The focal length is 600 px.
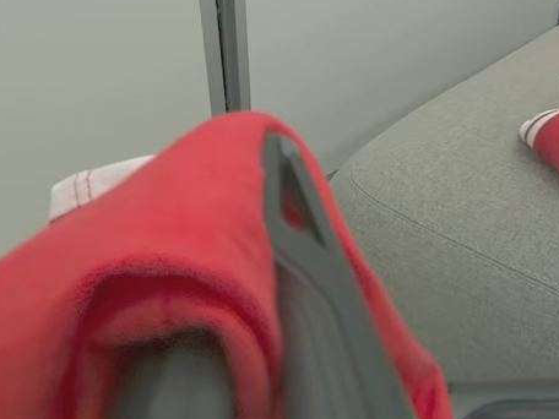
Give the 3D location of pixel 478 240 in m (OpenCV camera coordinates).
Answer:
(0.155, 0.023, 0.476)

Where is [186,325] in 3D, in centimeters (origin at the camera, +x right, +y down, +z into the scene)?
(-1.0, 1.2, 6.8)

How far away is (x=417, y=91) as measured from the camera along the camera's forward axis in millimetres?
1138

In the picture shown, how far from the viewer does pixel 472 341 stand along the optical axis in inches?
18.62

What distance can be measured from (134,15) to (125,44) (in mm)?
34

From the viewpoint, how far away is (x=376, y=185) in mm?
551

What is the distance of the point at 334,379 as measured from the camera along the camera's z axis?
0.063 meters

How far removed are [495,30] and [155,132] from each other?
876mm

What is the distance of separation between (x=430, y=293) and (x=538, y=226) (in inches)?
3.85

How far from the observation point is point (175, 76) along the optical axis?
71.4 cm

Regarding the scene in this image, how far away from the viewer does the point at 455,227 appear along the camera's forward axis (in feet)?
1.607

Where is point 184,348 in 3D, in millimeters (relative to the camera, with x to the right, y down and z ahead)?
(-10, 15, 67)

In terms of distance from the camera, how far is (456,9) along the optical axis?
1.113m

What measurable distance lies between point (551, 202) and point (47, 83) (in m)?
0.485

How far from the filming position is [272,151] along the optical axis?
0.321 feet

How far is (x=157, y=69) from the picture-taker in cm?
69.1

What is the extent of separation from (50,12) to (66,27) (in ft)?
0.074
